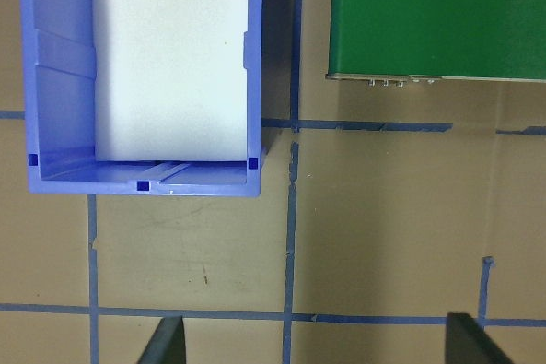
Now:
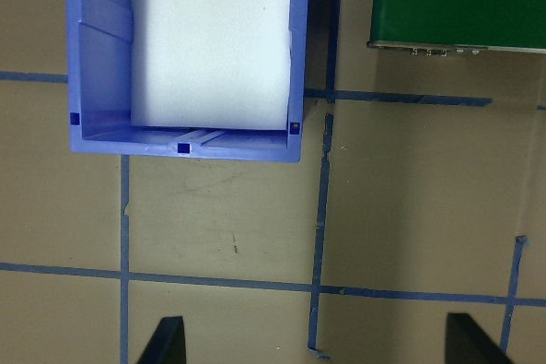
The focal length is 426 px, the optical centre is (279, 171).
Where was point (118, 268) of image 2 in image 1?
[87, 303]
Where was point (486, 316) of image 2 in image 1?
hidden
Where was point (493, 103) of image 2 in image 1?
[454, 129]
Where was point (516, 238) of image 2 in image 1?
[484, 259]
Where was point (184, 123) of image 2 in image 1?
[149, 156]
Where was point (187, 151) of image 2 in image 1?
[146, 189]
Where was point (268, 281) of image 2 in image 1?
[240, 311]
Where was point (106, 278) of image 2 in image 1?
[75, 314]
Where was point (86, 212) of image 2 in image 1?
[53, 248]
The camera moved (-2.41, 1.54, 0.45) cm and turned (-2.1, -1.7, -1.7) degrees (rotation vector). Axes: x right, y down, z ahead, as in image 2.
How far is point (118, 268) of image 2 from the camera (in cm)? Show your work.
Same point in image 1: (87, 303)
Lens distortion: small
With the camera's turn undone = (87, 303) rotated by (2.1, 1.7, 1.7) degrees = (100, 279)
Shift in x = 100 - 118 = -18 px
Pixels from centre = 100 - 279 = -179 px
Depth = (focal length * move right - pixels from centre * move ahead) / shift = (426 * (-2.41) - (-179) * 0.45) / (-18) = (-1026.66 - (-80.55)) / (-18) = -946.11 / (-18) = 52.6 cm
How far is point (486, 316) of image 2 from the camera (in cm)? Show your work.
Same point in image 1: hidden, so can't triangulate
Estimated depth: about 52.0 cm
